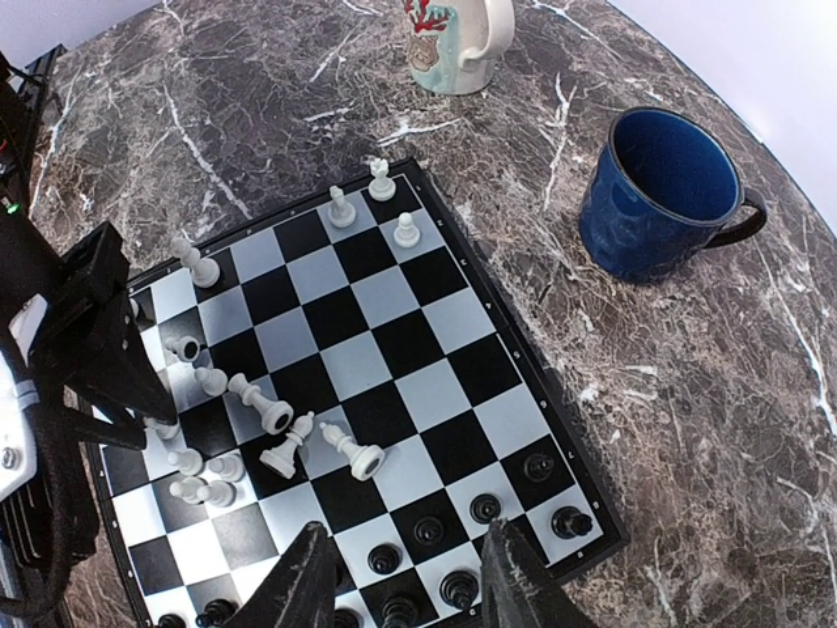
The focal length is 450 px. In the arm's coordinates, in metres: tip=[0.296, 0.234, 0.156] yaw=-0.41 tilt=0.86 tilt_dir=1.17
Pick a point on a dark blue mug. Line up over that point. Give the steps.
Dark blue mug: at (663, 192)
Spot straight below the gripper: (413, 520)
Gap right in the image: about 0.178 m
Gap up in the image: about 0.197 m
Image right, in the arm's axes = (cos(yaw), sin(yaw)) = (cos(-0.41), sin(-0.41)) = (0.917, -0.399)
Image up, in the arm's axes = (-sin(yaw), cos(yaw)) = (0.399, 0.917)
Move = gap right * image right + gap up * image up = 0.178 * (0.917, -0.399) + 0.197 * (0.399, 0.917) = (0.242, 0.110) m
Goal = tip + move = (0.296, 0.234) + (0.242, 0.110) = (0.538, 0.344) m
Distance to move = sqrt(0.242^2 + 0.110^2) = 0.266 m
Lined up already (within 0.02 m)? 0.266 >= 0.02, so no
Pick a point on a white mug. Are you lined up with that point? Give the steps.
White mug: at (458, 35)
Spot straight below the gripper: (413, 520)
Gap right in the image: about 0.039 m
Gap up in the image: about 0.318 m
Image right, in the arm's axes = (cos(yaw), sin(yaw)) = (cos(-0.41), sin(-0.41)) = (0.917, -0.399)
Image up, in the arm's axes = (-sin(yaw), cos(yaw)) = (0.399, 0.917)
Move = gap right * image right + gap up * image up = 0.039 * (0.917, -0.399) + 0.318 * (0.399, 0.917) = (0.163, 0.276) m
Goal = tip + move = (0.296, 0.234) + (0.163, 0.276) = (0.459, 0.510) m
Distance to move = sqrt(0.163^2 + 0.276^2) = 0.321 m
Lined up (within 0.02 m)? 0.321 >= 0.02, so no
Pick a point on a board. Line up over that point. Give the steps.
Board: at (387, 339)
Spot straight below the gripper: (413, 520)
Gap right in the image: about -0.014 m
Gap up in the image: about 0.099 m
Image right, in the arm's axes = (cos(yaw), sin(yaw)) = (cos(-0.41), sin(-0.41)) = (0.917, -0.399)
Image up, in the arm's axes = (-sin(yaw), cos(yaw)) = (0.399, 0.917)
Move = gap right * image right + gap up * image up = -0.014 * (0.917, -0.399) + 0.099 * (0.399, 0.917) = (0.027, 0.096) m
Goal = tip + move = (0.296, 0.234) + (0.027, 0.096) = (0.323, 0.330) m
Distance to move = sqrt(0.027^2 + 0.096^2) = 0.100 m
Lined up already (within 0.02 m)? 0.100 >= 0.02, so no
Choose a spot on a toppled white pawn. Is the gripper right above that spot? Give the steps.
Toppled white pawn: at (277, 458)
Spot straight below the gripper: (413, 520)
Gap right in the image: about -0.066 m
Gap up in the image: about 0.029 m
Image right, in the arm's axes = (cos(yaw), sin(yaw)) = (cos(-0.41), sin(-0.41)) = (0.917, -0.399)
Image up, in the arm's axes = (-sin(yaw), cos(yaw)) = (0.399, 0.917)
Move = gap right * image right + gap up * image up = -0.066 * (0.917, -0.399) + 0.029 * (0.399, 0.917) = (-0.049, 0.053) m
Goal = tip + move = (0.296, 0.234) + (-0.049, 0.053) = (0.247, 0.287) m
Distance to move = sqrt((-0.049)^2 + 0.053^2) = 0.072 m
Lined up (within 0.02 m)? 0.072 >= 0.02, so no
